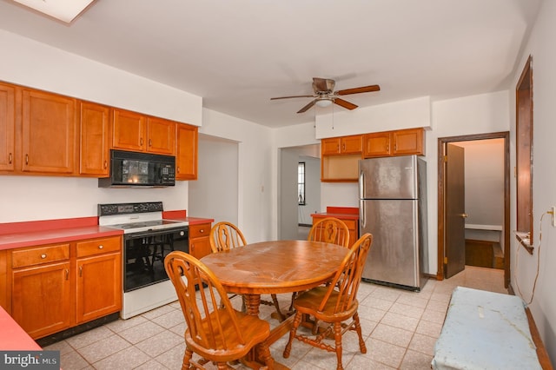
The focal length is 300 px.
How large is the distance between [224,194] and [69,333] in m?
3.18

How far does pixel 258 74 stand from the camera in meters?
3.17

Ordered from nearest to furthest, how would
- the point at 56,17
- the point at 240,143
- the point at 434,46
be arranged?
the point at 56,17 < the point at 434,46 < the point at 240,143

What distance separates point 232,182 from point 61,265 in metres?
3.07

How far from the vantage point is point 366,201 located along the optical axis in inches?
156

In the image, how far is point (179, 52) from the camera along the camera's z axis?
8.91 feet

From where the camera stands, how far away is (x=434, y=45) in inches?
101

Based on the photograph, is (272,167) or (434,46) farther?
(272,167)

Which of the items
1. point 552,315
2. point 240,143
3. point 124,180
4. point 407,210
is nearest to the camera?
point 552,315

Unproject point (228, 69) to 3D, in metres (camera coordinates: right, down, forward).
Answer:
(-0.52, -1.20, 3.05)

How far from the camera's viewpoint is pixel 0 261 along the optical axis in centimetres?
212

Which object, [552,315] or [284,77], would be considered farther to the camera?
[284,77]

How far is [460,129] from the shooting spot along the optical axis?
399 cm

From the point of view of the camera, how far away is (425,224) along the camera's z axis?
4027mm

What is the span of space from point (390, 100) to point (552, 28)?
7.50 feet

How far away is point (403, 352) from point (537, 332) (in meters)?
1.00

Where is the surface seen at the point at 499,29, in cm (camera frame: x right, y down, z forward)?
(174, -122, 231)

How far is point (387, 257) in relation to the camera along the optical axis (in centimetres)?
380

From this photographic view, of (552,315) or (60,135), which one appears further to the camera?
(60,135)

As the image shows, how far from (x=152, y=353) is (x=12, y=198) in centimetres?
186

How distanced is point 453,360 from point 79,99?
3427 millimetres

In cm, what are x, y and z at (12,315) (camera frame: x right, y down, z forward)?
(-196, 97, 218)

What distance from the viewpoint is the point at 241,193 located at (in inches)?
202
